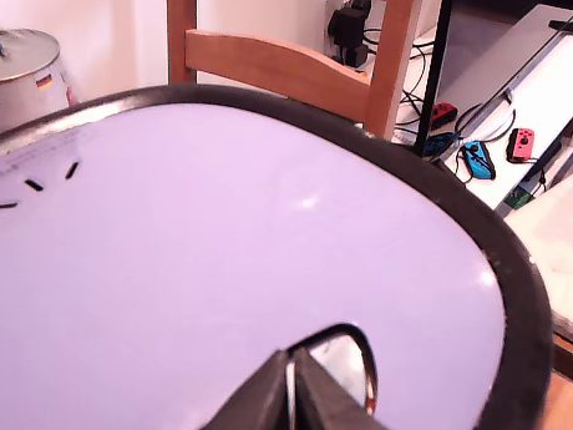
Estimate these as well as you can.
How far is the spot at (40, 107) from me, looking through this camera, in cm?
46.3 centimetres.
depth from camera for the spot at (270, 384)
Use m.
0.109 metres.
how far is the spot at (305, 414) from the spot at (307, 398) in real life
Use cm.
0.3 centimetres.
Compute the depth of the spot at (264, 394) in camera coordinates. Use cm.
10.5 centimetres.
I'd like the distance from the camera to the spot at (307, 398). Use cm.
10.4 centimetres.
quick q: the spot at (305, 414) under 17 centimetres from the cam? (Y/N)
Y.
